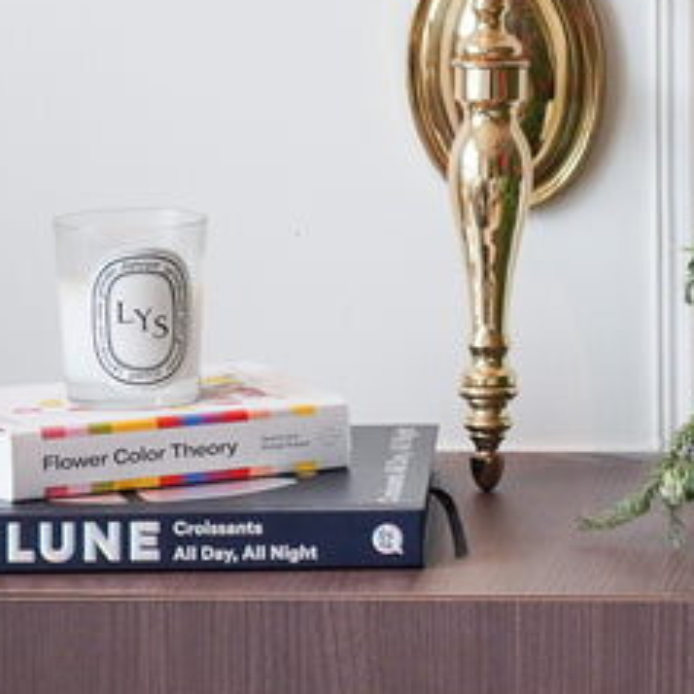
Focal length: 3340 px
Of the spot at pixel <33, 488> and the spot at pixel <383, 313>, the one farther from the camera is the spot at pixel <383, 313>.
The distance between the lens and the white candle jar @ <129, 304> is 1.59 meters.
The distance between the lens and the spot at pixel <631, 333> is 1.81 meters.
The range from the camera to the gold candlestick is 1.70 meters.
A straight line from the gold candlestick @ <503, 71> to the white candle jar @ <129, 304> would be 0.23 meters long.
